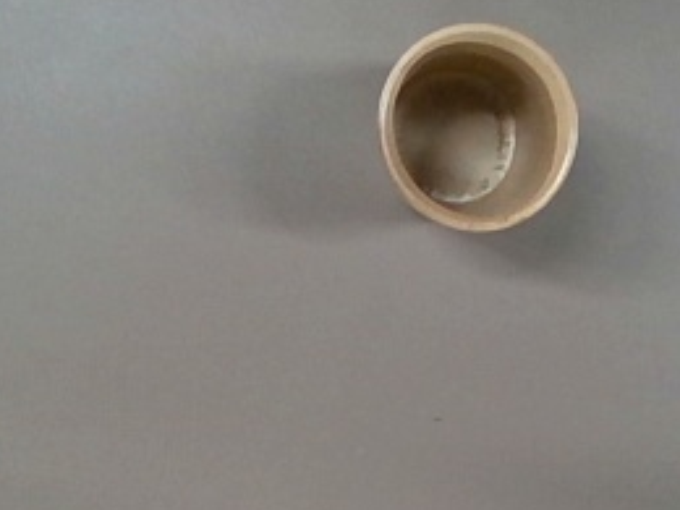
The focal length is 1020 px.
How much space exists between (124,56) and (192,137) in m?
0.06

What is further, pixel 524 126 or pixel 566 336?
pixel 566 336

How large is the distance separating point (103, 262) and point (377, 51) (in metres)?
0.19

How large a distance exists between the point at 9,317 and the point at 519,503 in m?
0.31

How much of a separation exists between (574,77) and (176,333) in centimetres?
25.1

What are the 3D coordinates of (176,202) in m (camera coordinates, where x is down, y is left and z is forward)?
(-0.027, 0.089, 0.556)

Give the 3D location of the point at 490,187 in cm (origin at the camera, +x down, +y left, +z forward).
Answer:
(-3.3, -7.7, 53.1)

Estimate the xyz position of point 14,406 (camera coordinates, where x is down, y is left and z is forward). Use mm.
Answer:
(86, 186, 568)

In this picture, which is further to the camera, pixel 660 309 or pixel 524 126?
pixel 660 309

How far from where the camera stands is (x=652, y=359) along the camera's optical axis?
552mm

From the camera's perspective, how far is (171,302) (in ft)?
1.84

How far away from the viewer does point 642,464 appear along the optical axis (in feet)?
1.83

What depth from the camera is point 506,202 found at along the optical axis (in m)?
0.48

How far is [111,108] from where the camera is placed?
1.817 feet

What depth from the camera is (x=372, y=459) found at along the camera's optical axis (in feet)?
1.84

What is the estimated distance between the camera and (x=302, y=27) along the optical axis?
54.7 cm

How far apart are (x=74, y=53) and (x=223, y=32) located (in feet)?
0.26

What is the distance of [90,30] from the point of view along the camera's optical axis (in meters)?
0.55

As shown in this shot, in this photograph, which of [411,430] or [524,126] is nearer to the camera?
[524,126]

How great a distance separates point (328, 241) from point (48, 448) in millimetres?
200

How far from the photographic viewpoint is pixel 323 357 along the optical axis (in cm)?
55.9
